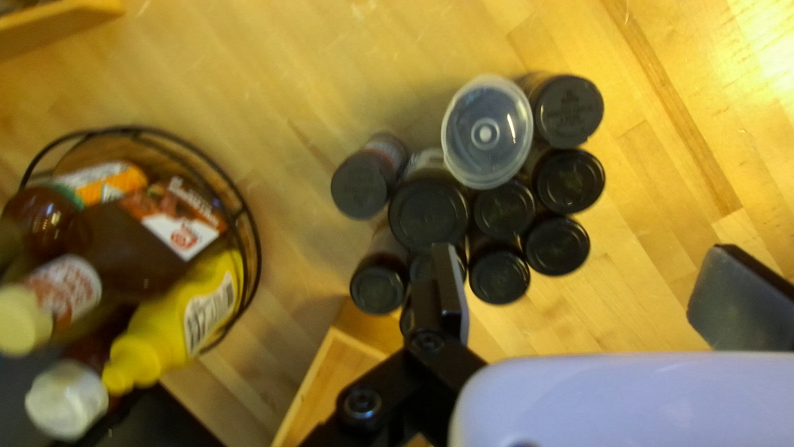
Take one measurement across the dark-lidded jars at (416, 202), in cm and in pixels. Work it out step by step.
True size ≈ 5.2 cm
Endpoints: (388, 209), (465, 191)
Size in the image = √((465 - 388)² + (209 - 191)²) = 79 px
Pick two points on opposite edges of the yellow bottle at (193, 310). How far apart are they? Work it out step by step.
True size ≈ 14.8 cm
Endpoints: (103, 380), (243, 273)
Size in the image = √((243 - 103)² + (380 - 273)²) = 176 px
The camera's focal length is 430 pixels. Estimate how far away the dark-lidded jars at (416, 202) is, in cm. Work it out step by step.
Depth = focal length × true size / size in the image = 430 × 5.2 / 79 = 28.3 cm
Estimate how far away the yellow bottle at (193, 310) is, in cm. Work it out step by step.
Depth = focal length × true size / size in the image = 430 × 14.8 / 176 = 36.2 cm
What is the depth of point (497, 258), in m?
0.31
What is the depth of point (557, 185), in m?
0.29
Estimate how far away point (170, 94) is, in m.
0.41
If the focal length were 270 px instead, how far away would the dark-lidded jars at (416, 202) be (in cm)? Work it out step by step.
Depth = focal length × true size / size in the image = 270 × 5.2 / 79 = 17.8 cm
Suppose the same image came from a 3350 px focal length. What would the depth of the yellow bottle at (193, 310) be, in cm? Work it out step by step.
Depth = focal length × true size / size in the image = 3350 × 14.8 / 176 = 281.7 cm
